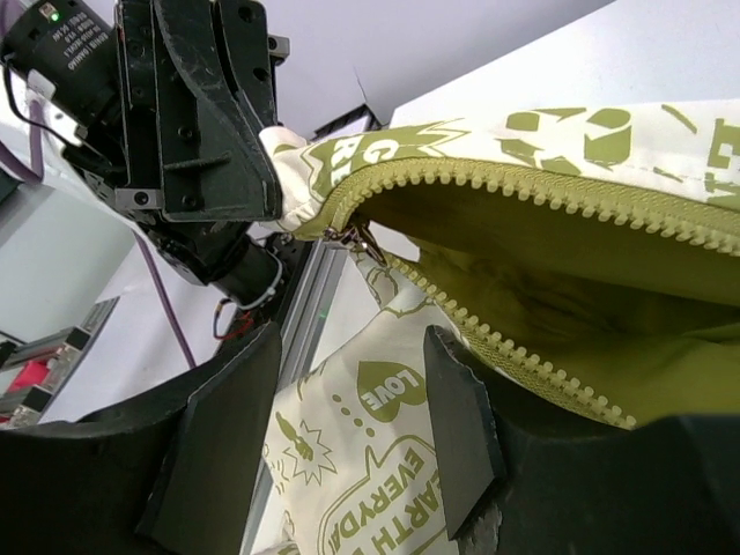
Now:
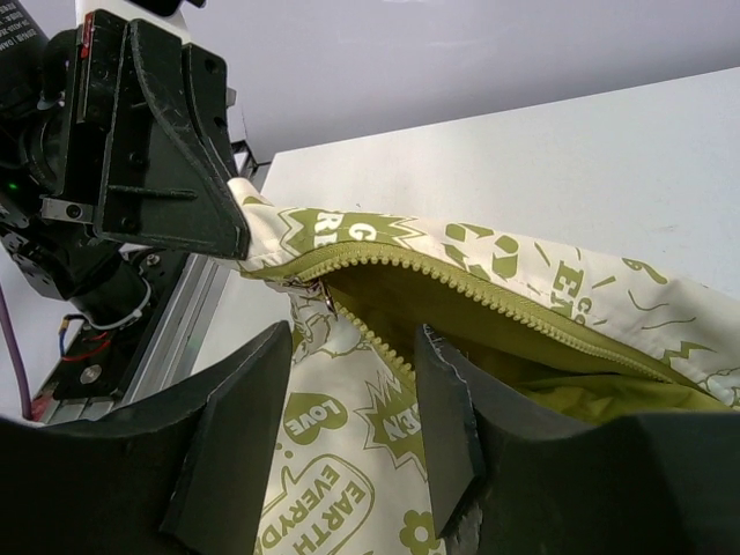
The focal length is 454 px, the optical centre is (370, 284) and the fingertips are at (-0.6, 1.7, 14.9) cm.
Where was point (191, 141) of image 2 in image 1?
[221, 98]
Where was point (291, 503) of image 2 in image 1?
[373, 489]
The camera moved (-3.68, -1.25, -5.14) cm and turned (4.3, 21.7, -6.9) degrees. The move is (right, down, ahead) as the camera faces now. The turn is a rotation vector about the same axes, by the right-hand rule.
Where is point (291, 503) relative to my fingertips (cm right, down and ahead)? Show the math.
Match in image 1: (373, 489)
Lens distortion: small
Without the rotation = (373, 489) rotated by (-4.3, -21.7, 6.9) degrees = (158, 539)
Parallax in x = 158 - 291 = -133 px
Pixels from centre = 158 - 370 = -212 px
Depth = (focal length · move right - pixels from centre · move ahead) / parallax = (454 · (-3.68) - (-212) · (-5.14)) / (-133) = (-1670.72 - 1089.68) / (-133) = -2760.4 / (-133) = 20.8 cm
Right of the camera = (x - centre x) · depth / focal length = (291 - 370) · 20.8 / 454 = -3.6 cm
Down from the camera = (y - centre y) · depth / focal length = (503 - 284) · 20.8 / 454 = 10.0 cm
From the fingertips = (right, down, depth) - fingertips = (-3.6, 10.0, 20.8) - (-0.6, 1.7, 14.9) = (-3.0, 8.3, 5.9) cm
Between the fingers? no
